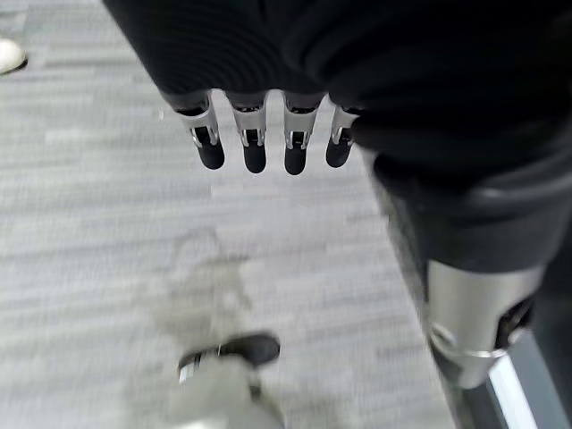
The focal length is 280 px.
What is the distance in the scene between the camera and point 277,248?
2.057 feet

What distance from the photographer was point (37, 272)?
21.36 inches

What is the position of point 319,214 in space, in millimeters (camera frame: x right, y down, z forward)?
(63, -39, 674)

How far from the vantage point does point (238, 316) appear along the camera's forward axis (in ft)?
1.846

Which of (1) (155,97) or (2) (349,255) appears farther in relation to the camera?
(1) (155,97)

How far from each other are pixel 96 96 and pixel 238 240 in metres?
0.542

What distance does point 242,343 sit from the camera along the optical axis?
1.788ft

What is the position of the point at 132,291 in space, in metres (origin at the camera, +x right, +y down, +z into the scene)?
(-0.318, 0.120, 0.554)

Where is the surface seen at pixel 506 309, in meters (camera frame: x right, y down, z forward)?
(0.046, 0.017, 0.060)

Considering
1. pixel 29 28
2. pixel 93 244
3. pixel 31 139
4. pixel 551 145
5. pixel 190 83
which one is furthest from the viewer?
pixel 29 28

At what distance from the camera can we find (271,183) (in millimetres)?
689

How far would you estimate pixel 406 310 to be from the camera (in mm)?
614

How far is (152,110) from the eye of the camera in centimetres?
72.7

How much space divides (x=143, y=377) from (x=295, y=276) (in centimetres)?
33.6

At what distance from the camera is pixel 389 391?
54.9 cm

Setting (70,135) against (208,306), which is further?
(70,135)

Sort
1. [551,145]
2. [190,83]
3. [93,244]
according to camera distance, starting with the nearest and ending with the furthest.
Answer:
[551,145], [190,83], [93,244]

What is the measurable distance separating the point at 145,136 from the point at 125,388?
55.5 cm

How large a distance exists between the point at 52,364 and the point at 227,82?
646 mm

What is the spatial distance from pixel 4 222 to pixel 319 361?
703 mm

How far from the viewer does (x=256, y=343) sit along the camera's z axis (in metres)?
0.548

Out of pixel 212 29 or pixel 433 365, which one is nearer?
pixel 212 29

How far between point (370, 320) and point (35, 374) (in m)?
0.627
